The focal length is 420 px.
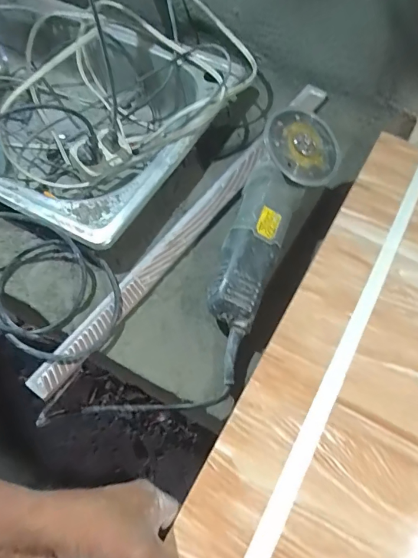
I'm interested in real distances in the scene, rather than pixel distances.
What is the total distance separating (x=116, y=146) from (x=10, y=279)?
24.8 centimetres

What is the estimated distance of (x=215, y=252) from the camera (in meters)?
0.543

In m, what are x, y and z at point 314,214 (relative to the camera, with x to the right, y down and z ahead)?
(0.143, -0.087, 0.575)

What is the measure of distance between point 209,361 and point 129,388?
3.101 ft

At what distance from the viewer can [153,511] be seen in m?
0.319

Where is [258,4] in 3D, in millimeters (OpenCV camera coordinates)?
(77, -421, 649)

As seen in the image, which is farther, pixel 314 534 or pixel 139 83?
pixel 139 83

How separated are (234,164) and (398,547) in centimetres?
47.5

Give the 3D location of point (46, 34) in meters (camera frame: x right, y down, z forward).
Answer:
(-0.283, -0.426, 0.738)

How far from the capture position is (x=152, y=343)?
18.82 inches

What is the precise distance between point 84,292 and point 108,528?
0.273 metres

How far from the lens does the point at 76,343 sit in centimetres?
46.3

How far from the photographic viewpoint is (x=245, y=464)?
36.6 cm

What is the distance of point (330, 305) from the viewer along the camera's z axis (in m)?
0.446

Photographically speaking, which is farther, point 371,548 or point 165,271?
point 165,271

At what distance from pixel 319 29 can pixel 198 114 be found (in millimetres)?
253

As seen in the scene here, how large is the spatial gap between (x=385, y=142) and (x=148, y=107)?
0.409 meters

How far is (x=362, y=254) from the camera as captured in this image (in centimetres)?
48.4

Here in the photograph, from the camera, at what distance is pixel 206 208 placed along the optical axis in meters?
0.557

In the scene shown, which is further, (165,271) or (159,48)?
(159,48)

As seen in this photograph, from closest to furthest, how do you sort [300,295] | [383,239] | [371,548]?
[371,548]
[300,295]
[383,239]

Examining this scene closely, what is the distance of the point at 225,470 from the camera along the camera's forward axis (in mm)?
361

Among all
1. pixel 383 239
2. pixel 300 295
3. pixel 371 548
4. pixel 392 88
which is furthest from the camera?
pixel 392 88
